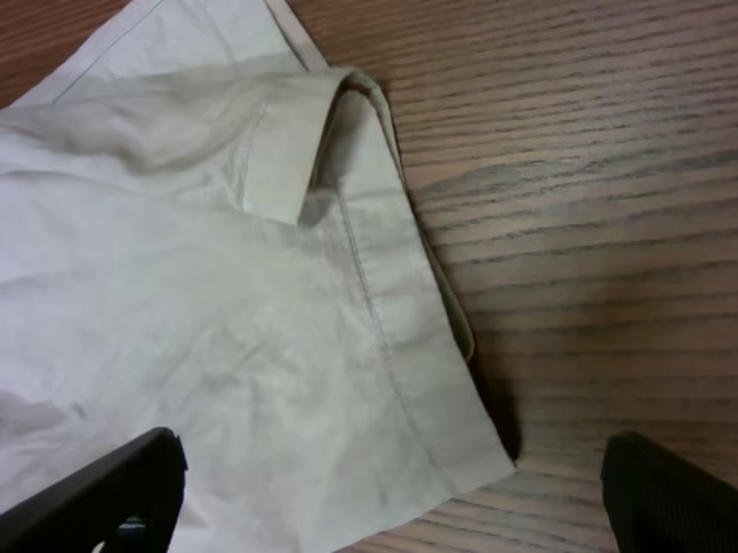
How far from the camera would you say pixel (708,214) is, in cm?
17.0
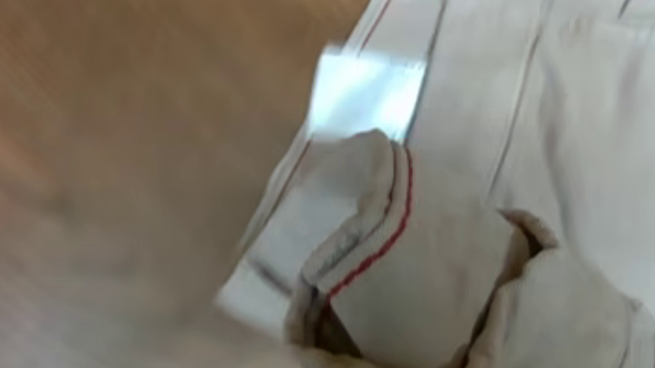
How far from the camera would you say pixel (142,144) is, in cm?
23.7
